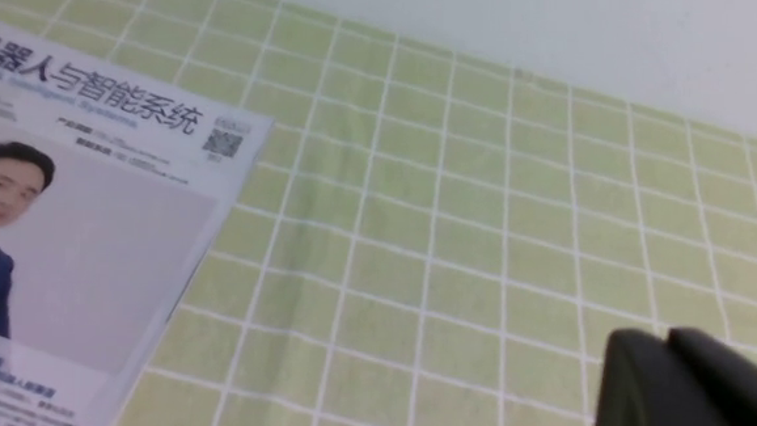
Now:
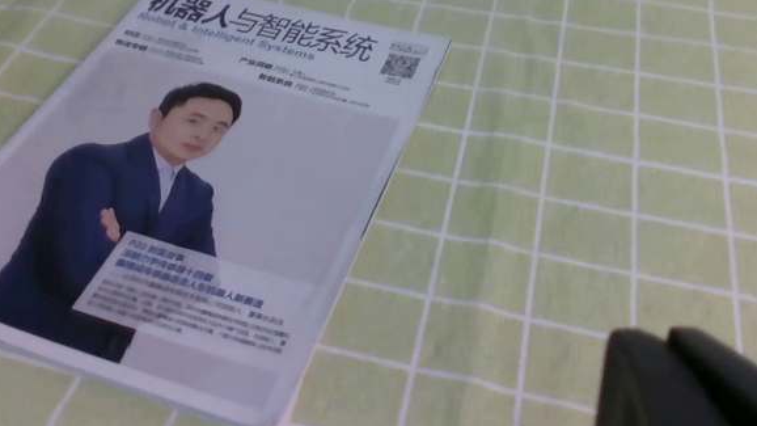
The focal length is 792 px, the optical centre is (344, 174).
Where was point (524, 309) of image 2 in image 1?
[315, 403]
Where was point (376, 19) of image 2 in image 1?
[204, 89]
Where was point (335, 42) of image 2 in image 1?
[160, 111]
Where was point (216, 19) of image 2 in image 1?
[36, 71]
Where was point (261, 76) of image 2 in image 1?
[79, 140]
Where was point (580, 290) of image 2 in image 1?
[368, 385]
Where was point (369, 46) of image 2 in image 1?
[195, 119]
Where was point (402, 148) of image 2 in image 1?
[217, 230]
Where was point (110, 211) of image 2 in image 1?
out of view
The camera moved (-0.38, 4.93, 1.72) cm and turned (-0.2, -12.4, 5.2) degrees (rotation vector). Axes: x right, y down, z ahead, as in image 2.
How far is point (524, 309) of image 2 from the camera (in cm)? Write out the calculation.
Match in image 1: (315, 403)
Lens distortion: small
Without the rotation = (315, 403) rotated by (0.2, 12.4, -5.2) degrees = (509, 398)
Disparity in y = 398 − 309 = 89 px
Pixels from centre = 398 − 174 = 224 px
Depth = (focal length × move down − pixels from centre × move ahead) ÷ disparity = (792 × 4.93 − 224 × 1.72) ÷ 89 = (3904.56 − 385.28) ÷ 89 = 3519.28 ÷ 89 = 39.5 cm
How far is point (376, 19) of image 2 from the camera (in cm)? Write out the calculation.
Match in image 1: (204, 89)
Lens distortion: small
Without the rotation = (204, 89) rotated by (0.2, 12.4, -5.2) degrees = (369, 93)
Disparity in y = 93 − 19 = 74 px
Pixels from centre = 93 − 174 = -81 px
Depth = (focal length × move down − pixels from centre × move ahead) ÷ disparity = (792 × 4.93 − (-81) × 1.72) ÷ 74 = (3904.56 − (-139.32)) ÷ 74 = 4043.88 ÷ 74 = 54.6 cm
